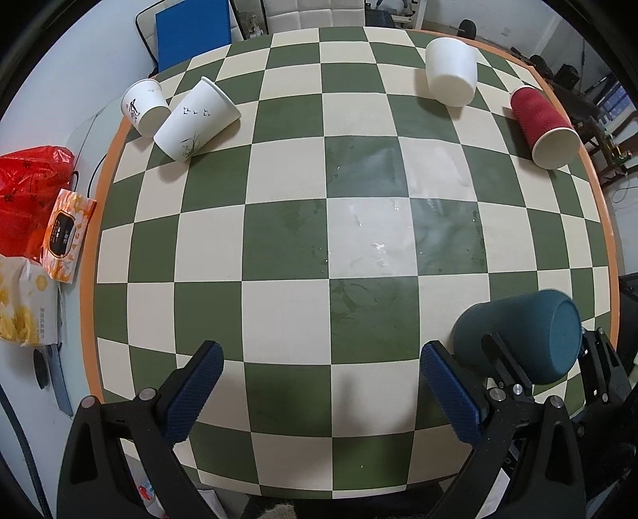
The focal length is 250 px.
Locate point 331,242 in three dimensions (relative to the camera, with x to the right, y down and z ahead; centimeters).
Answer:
(1.0, -2.6, 22.0)

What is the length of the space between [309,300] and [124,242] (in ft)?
0.822

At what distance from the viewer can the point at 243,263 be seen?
22.3 centimetres

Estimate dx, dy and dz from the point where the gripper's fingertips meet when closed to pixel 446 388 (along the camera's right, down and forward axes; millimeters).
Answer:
(52, 14, -47)

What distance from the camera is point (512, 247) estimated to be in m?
0.207

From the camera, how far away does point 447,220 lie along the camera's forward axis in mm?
216

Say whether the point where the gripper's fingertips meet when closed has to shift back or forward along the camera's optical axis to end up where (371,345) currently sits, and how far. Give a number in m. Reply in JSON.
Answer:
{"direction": "forward", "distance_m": 0.075}

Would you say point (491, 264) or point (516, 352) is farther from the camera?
point (491, 264)

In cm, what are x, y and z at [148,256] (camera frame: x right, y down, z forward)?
(-19.8, -1.8, 23.2)

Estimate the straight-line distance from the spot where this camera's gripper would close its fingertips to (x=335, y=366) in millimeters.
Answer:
90

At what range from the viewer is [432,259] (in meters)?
0.212

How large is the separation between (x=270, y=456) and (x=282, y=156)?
1.029 ft

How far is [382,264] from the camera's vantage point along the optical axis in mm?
214

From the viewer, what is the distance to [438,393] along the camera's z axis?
3.59 inches

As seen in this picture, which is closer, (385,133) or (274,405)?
(274,405)

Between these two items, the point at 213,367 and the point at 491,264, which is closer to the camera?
the point at 213,367

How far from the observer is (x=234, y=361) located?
0.211m

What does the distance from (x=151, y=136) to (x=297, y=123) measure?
0.220 meters

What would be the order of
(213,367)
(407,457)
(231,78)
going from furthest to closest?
(231,78)
(407,457)
(213,367)

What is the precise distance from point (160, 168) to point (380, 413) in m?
0.379

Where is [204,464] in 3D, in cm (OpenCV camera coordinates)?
(-13.5, 22.6, 19.5)

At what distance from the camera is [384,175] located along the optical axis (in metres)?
0.226

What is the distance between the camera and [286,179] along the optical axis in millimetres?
232

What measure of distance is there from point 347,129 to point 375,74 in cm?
12.2

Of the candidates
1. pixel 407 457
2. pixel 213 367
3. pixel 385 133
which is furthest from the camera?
pixel 385 133

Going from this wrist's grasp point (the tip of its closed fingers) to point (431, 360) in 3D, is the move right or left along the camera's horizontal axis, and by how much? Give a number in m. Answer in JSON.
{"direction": "right", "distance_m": 0.052}

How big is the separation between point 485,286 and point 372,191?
0.483ft
